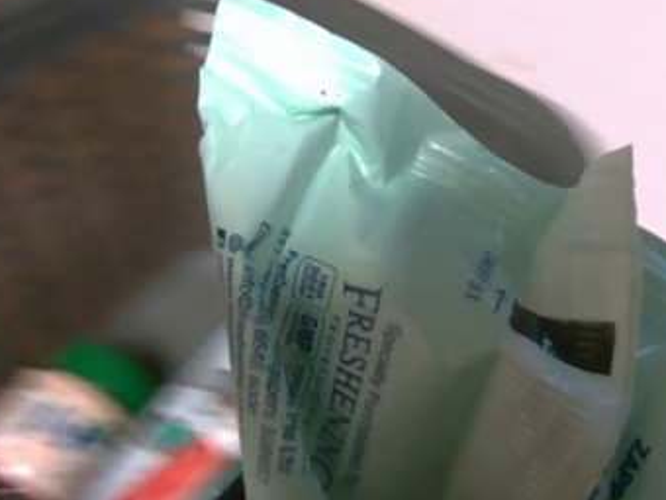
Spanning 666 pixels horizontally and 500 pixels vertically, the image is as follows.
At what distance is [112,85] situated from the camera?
388 mm

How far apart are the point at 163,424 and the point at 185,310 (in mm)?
95

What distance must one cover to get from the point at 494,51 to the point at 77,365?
0.391 m

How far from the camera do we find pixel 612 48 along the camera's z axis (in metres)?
0.462

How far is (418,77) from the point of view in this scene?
343 millimetres

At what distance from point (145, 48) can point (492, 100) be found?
20.8 centimetres

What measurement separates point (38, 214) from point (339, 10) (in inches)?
8.18

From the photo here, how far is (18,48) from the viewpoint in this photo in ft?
1.097

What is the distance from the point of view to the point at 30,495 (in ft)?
1.257

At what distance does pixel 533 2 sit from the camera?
478mm

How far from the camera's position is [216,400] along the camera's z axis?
45.8 centimetres

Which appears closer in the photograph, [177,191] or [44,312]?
[44,312]

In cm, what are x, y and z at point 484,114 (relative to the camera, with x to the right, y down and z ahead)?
(8.0, -7.1, 32.7)

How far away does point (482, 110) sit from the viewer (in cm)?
32.7

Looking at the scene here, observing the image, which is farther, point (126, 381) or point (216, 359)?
point (216, 359)

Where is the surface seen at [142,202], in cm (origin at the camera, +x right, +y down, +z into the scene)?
(-12.6, -3.2, 45.9)

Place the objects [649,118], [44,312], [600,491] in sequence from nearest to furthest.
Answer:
1. [600,491]
2. [44,312]
3. [649,118]
